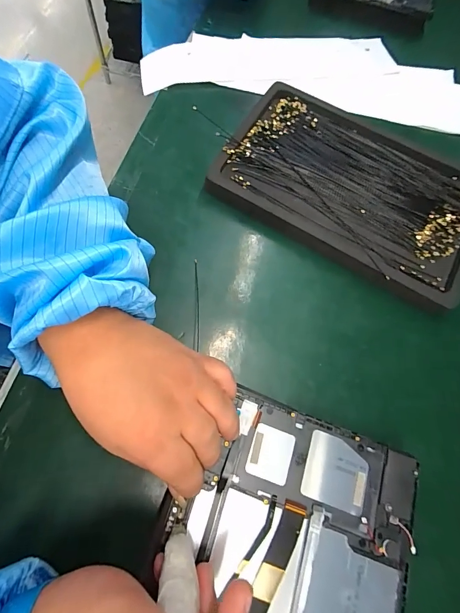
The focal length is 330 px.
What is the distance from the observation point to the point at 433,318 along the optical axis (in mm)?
304

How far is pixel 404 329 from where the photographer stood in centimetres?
29.8

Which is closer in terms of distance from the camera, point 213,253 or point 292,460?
point 292,460

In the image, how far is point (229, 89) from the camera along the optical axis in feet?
1.195

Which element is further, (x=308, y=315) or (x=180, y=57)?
(x=180, y=57)

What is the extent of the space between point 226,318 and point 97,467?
0.147 metres

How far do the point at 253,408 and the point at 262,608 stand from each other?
0.360ft

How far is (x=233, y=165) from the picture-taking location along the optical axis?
315 millimetres

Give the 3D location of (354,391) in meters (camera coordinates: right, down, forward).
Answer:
(0.099, 0.067, 0.281)

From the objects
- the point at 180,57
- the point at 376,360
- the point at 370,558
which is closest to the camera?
the point at 370,558

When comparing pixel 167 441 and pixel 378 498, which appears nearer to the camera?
pixel 167 441

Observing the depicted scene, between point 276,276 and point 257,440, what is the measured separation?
0.136 meters

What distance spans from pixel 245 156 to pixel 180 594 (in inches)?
12.72

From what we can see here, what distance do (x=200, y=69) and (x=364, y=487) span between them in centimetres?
44.2

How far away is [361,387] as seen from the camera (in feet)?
0.928

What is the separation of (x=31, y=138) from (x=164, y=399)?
177 mm

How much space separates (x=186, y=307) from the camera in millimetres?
283

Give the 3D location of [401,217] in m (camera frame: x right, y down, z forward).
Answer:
(0.160, -0.085, 0.317)

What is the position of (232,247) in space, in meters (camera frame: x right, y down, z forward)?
(0.002, -0.055, 0.305)

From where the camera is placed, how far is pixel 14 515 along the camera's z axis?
0.752 ft

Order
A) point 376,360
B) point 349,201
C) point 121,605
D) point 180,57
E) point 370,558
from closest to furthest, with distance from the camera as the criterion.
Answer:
point 121,605 → point 370,558 → point 376,360 → point 349,201 → point 180,57

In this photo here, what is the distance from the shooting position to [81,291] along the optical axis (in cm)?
17.0

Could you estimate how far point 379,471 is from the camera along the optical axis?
241mm
